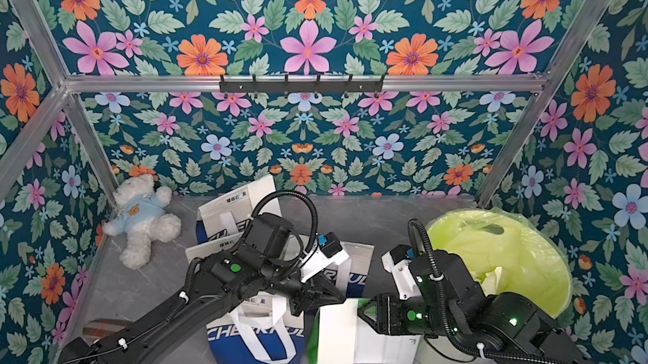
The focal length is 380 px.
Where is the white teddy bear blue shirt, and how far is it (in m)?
(142, 216), 1.078 m
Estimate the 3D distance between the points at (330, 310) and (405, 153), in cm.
63.6
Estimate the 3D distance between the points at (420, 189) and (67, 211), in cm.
104.9
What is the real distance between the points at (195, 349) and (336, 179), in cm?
65.9
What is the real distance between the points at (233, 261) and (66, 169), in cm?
68.8
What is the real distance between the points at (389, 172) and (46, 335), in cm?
103.8
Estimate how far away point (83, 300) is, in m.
1.05
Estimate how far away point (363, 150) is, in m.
1.13
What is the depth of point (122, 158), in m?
1.15
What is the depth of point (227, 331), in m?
0.77
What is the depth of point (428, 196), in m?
1.27
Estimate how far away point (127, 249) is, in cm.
101.4
